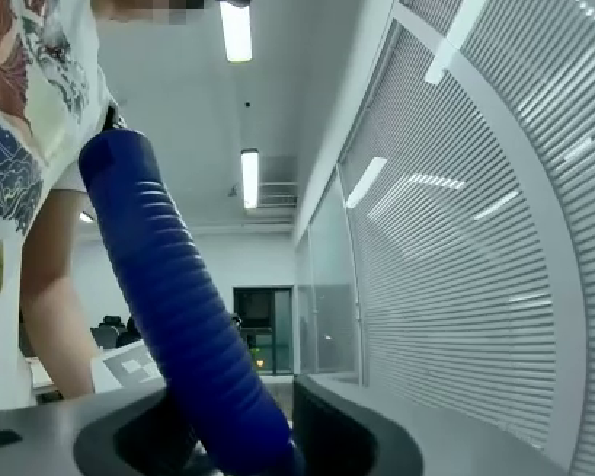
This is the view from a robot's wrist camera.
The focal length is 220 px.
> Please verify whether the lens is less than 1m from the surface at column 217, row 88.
no
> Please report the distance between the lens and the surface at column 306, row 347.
around 3.41m
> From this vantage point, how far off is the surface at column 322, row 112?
around 2.39m
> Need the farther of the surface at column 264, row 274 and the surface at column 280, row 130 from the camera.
the surface at column 264, row 274
